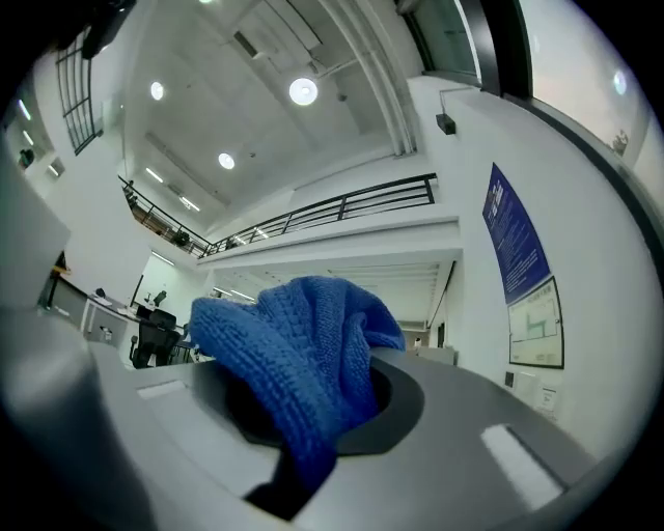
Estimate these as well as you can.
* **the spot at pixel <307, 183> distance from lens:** 12.2 feet
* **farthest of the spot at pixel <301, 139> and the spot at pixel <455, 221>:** the spot at pixel <301, 139>
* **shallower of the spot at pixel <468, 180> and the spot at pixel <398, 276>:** the spot at pixel <468, 180>
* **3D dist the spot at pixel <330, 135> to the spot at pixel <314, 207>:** 6.5 feet
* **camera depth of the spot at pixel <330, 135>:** 10.1 feet
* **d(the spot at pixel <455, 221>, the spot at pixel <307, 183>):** 11.4 feet
